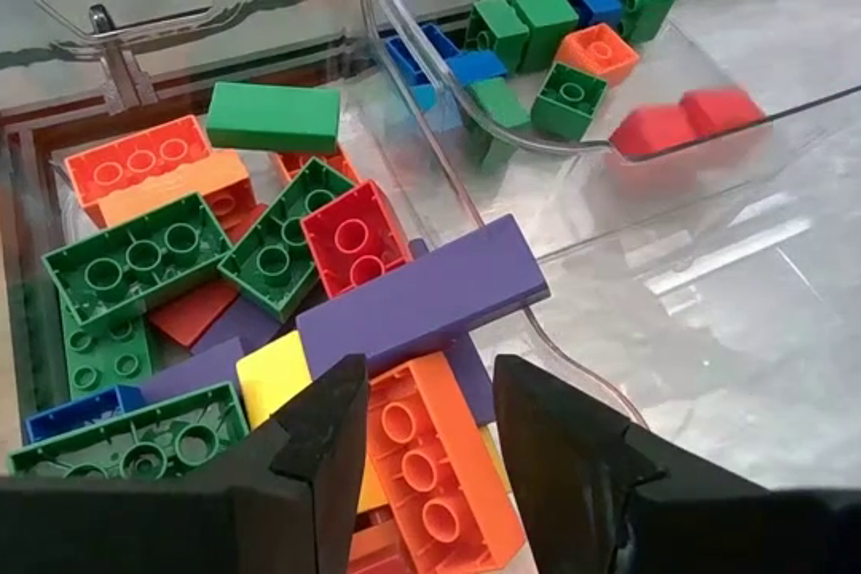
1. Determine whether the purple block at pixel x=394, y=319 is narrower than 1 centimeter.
no
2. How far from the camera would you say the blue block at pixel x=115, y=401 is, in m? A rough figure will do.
~0.18 meters
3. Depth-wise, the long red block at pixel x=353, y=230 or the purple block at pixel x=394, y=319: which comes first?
the purple block
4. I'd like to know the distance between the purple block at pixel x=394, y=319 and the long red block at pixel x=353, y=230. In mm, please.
~49 millimeters
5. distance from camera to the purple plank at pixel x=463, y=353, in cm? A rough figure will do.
~19 centimeters
